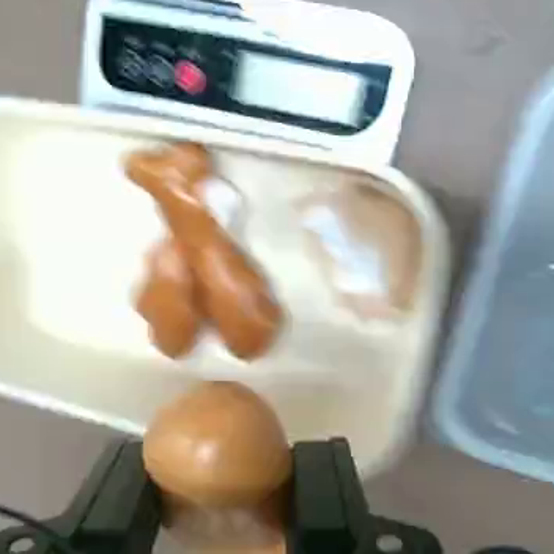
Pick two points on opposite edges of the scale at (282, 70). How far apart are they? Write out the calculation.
Physical span ≈ 15.1 cm
Edge pixels: (86, 30), (408, 95)
Span in pixels = sqrt((408 - 86)^2 + (95 - 30)^2) = 328 px
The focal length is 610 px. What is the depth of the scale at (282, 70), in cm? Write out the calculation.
Depth = focal length * physical span / span in pixels = 610 * 15.1 / 328 = 28.1 cm
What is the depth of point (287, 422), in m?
0.252
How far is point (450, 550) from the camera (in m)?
0.323
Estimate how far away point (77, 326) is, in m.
0.292
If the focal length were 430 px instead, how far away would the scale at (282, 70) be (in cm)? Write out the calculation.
Depth = focal length * physical span / span in pixels = 430 * 15.1 / 328 = 19.8 cm
